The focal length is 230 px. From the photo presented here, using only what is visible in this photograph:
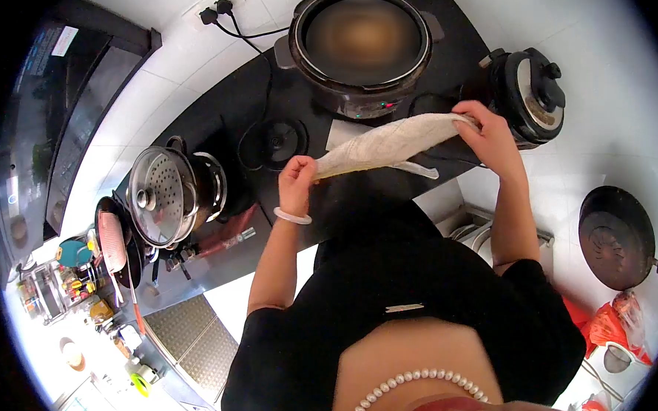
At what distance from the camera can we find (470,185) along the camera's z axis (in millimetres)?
1162

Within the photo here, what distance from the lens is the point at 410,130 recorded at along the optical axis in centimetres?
33.2

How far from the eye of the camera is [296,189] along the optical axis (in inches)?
14.88

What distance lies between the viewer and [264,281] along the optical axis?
1.204ft

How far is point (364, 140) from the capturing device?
37.1 cm

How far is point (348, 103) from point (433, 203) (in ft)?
2.936

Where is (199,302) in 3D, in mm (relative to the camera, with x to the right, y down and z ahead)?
(-919, 678, 1298)

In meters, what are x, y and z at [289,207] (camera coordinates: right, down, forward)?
(-0.068, 0.003, 0.387)

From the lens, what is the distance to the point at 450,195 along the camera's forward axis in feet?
3.707

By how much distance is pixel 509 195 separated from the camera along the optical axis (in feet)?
0.786

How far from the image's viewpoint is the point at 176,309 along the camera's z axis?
1.062 metres

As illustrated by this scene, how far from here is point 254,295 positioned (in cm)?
36.5

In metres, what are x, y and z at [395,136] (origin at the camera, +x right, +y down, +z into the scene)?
(0.109, -0.115, 0.351)
